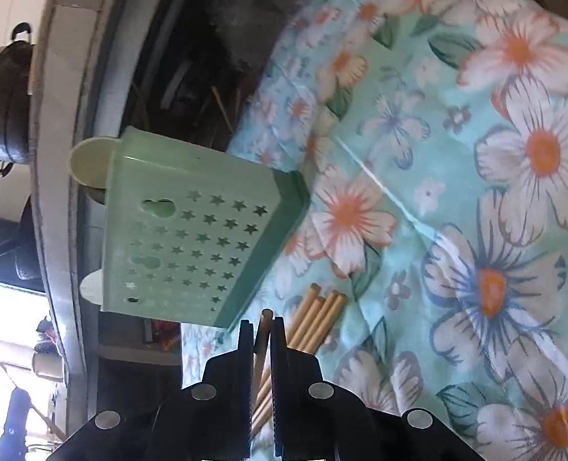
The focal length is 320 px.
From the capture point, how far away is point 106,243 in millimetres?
211

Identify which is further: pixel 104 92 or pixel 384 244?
pixel 104 92

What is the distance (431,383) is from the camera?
0.108 meters

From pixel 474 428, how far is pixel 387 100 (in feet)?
0.558

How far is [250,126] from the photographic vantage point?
1.230 feet

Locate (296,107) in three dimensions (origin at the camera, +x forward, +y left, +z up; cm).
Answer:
(26.0, -1.2, 10.7)

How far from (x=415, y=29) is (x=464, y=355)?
0.182 metres

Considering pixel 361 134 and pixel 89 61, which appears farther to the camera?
pixel 89 61

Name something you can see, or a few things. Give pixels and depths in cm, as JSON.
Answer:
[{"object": "caddy", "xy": [197, 230], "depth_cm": 22.2}]

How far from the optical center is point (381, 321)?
0.461 feet

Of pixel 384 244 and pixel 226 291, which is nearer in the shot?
pixel 384 244

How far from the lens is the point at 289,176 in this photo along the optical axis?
251mm

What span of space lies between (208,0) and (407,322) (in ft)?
1.842

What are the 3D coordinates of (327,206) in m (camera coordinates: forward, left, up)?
(0.191, -0.027, 0.015)

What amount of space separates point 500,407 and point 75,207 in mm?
489

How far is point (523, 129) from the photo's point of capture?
0.316ft

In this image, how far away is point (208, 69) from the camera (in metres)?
0.684

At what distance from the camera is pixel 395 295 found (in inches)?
5.45
